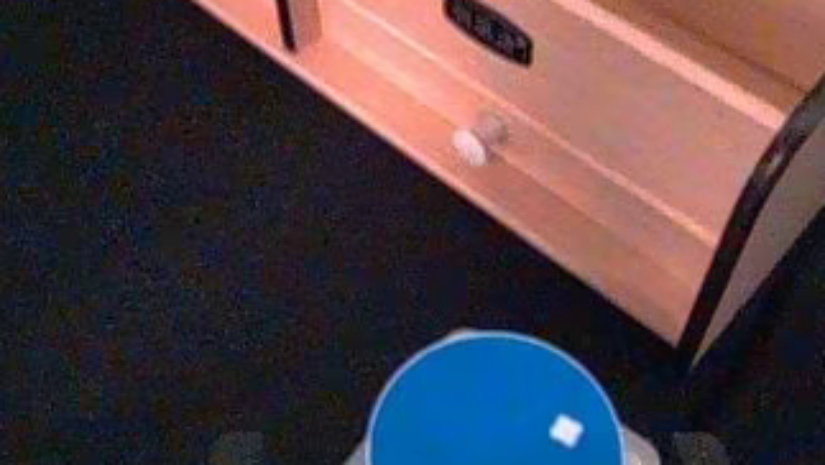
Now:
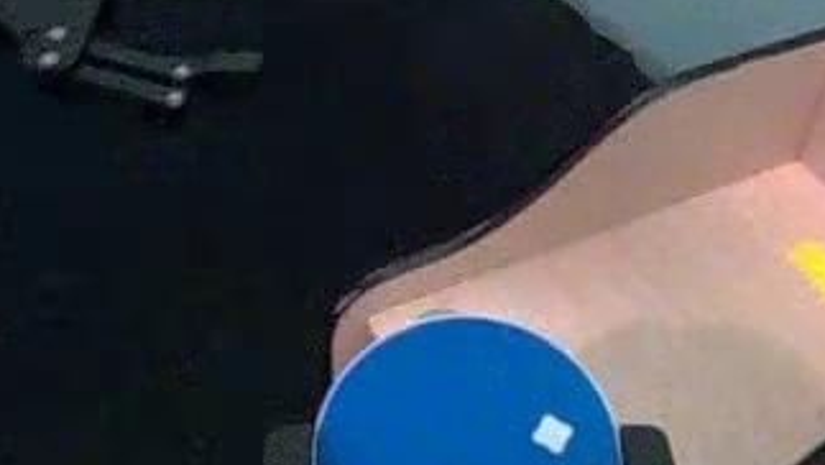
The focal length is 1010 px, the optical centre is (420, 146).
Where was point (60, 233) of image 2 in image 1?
out of view
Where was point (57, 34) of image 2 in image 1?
out of view
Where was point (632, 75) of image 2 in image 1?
out of view
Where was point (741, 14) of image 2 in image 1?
out of view
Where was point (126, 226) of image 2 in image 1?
out of view
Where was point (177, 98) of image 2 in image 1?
out of view
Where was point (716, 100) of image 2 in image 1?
out of view
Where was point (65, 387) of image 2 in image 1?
out of view
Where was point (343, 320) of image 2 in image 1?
out of view
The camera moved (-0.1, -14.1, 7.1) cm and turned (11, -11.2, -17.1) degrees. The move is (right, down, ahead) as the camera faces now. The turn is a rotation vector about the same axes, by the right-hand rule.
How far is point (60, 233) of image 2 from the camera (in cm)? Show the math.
In image 1: out of view, so can't triangulate
Depth by eye ≈ 43.4 cm
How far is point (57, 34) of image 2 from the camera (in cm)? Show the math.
In image 1: out of view, so can't triangulate
Depth by eye ≈ 33.0 cm
